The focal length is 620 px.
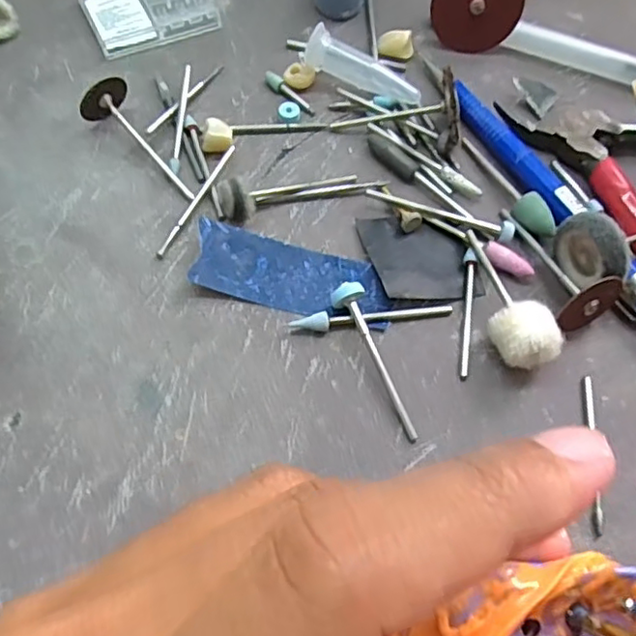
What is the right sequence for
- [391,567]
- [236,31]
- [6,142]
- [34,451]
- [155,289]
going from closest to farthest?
1. [391,567]
2. [34,451]
3. [155,289]
4. [6,142]
5. [236,31]

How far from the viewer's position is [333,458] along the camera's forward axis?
0.164m

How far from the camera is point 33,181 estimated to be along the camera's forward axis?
0.196 m

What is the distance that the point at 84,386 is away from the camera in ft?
0.553

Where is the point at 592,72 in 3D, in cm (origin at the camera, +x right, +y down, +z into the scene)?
(10.1, -9.0, 22.9)

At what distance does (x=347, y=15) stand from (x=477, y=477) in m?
0.206

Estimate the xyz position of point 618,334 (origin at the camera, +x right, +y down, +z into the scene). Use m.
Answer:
(0.089, 0.005, 0.185)

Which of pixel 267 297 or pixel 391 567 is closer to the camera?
pixel 391 567

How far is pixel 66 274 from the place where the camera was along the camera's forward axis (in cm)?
18.3

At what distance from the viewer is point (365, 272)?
7.33 inches

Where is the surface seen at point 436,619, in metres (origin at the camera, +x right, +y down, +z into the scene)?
(0.020, 0.050, 0.104)

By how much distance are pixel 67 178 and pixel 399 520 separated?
168 mm

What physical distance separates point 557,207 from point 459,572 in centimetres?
14.8

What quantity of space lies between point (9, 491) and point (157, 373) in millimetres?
46

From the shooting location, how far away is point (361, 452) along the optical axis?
16.5 cm

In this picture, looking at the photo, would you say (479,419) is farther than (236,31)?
No

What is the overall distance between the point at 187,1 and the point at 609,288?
6.94 inches

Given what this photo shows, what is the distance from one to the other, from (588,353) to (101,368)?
0.455 feet

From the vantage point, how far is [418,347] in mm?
179

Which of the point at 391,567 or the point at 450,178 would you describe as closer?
the point at 391,567

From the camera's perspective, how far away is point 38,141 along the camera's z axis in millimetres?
203

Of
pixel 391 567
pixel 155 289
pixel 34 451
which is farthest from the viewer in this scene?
pixel 155 289

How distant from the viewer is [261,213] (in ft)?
0.643
